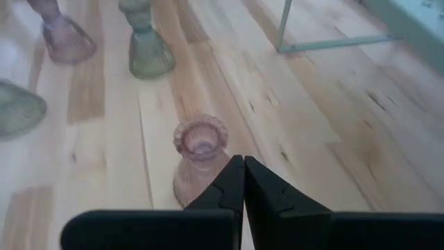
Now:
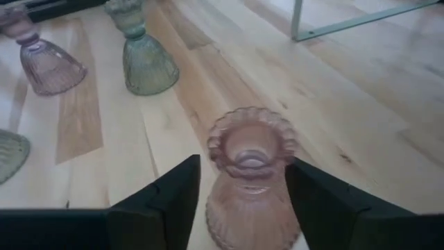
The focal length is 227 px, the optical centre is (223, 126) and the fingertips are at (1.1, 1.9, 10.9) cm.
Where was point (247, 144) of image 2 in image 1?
[201, 137]
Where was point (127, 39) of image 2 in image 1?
[135, 32]
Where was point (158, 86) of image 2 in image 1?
[155, 72]
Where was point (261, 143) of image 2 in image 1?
[210, 137]
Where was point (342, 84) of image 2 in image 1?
[302, 98]
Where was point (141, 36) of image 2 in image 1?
[147, 31]
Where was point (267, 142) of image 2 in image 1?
[214, 138]
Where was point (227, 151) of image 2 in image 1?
[187, 139]
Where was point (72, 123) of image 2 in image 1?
[81, 93]
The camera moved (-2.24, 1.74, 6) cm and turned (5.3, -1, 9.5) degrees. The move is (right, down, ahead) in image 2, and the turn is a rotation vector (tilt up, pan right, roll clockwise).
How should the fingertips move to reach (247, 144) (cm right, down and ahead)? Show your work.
In image 1: (201, 137)
Lens distortion: small
With the camera's turn undone = (201, 137) rotated by (-5.3, 1, -9.5) degrees = (209, 161)
Disparity in x = 209 - 247 = -38 px
Pixels from centre = 209 - 223 = -14 px
Depth = (focal length * move right - pixels from centre * move ahead) / disparity = (227 * (-2.24) - (-14) * 6) / (-38) = (-508.48 - (-84)) / (-38) = -424.48 / (-38) = 11.2 cm
Right of the camera = (x - centre x) * depth / focal length = (247 - 223) * 11.2 / 227 = 1.2 cm
Down from the camera = (y - centre y) * depth / focal length = (144 - 126) * 11.2 / 227 = 0.9 cm
From the fingertips = (right, down, depth) - fingertips = (1.2, 0.9, 11.2) - (1.1, 1.9, 10.9) = (0.1, -1.0, 0.3) cm
Would closing now pinch that exact spot? maybe
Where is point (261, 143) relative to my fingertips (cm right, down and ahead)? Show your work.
In image 1: (210, 137)
Lens distortion: small
With the camera's turn undone = (210, 137) rotated by (-5.3, 1, -9.5) degrees = (218, 160)
Disparity in x = 218 - 261 = -43 px
Pixels from centre = 218 - 223 = -5 px
Depth = (focal length * move right - pixels from centre * move ahead) / disparity = (227 * (-2.24) - (-5) * 6) / (-43) = (-508.48 - (-30)) / (-43) = -478.48 / (-43) = 11.1 cm
Right of the camera = (x - centre x) * depth / focal length = (261 - 223) * 11.1 / 227 = 1.9 cm
Down from the camera = (y - centre y) * depth / focal length = (143 - 126) * 11.1 / 227 = 0.8 cm
From the fingertips = (right, down, depth) - fingertips = (1.9, 0.8, 11.1) - (1.1, 1.9, 10.9) = (0.8, -1.1, 0.2) cm
Would closing now pinch that exact spot? maybe
